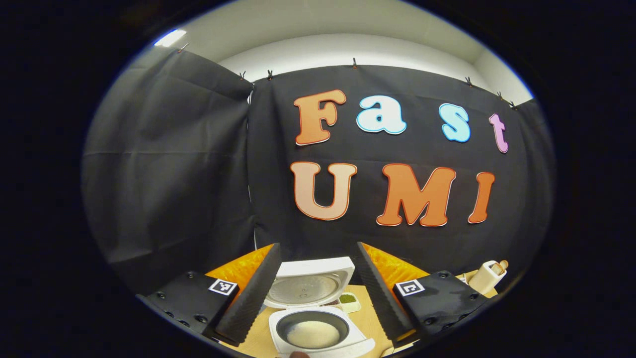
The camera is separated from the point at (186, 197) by 0.469 m.
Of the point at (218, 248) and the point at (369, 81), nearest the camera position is the point at (218, 248).
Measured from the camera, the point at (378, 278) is 0.082 m away.
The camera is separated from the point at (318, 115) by 0.753 m.
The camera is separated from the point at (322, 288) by 0.290 m.
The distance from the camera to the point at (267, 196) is 0.833 m.
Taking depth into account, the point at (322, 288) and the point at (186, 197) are 0.605 m apart.
